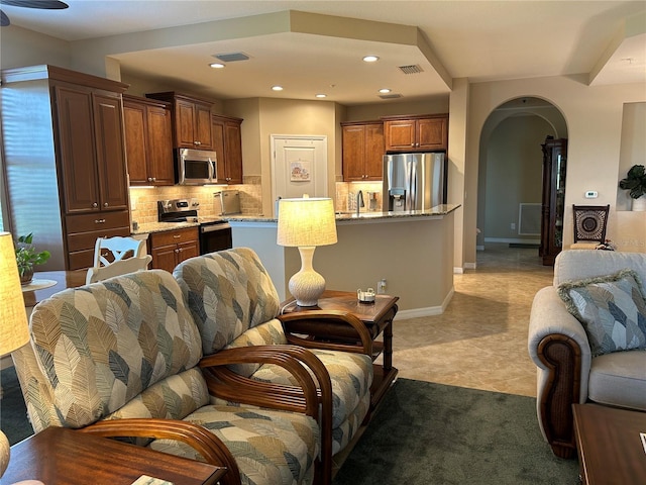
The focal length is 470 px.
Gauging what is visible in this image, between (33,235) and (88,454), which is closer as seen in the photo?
(88,454)

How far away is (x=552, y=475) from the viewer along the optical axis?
2.12 metres

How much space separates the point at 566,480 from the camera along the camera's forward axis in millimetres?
2072

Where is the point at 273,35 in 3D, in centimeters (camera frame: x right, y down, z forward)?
(-41, -170, 386)

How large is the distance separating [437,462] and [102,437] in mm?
1536

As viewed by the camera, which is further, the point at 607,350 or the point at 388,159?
the point at 388,159

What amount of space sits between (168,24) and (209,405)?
136 inches

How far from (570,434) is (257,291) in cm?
167

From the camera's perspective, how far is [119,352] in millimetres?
1559

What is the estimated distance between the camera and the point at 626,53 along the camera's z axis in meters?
4.59

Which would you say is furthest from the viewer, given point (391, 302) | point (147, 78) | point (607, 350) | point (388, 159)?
point (388, 159)

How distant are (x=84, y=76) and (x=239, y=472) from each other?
382cm

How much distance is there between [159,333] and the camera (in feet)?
5.70

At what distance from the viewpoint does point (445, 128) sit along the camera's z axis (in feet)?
22.6

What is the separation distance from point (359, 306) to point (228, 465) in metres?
1.51

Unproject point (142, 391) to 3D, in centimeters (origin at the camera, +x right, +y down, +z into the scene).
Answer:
(-63, 52, 165)

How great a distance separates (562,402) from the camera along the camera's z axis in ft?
7.25

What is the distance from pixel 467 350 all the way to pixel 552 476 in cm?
168

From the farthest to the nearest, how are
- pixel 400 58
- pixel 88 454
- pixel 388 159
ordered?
1. pixel 388 159
2. pixel 400 58
3. pixel 88 454

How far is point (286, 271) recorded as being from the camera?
12.9 feet

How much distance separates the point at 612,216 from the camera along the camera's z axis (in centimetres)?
643

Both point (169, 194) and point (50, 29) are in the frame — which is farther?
point (169, 194)

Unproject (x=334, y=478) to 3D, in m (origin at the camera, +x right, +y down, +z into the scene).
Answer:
(0.05, 1.07, 2.12)
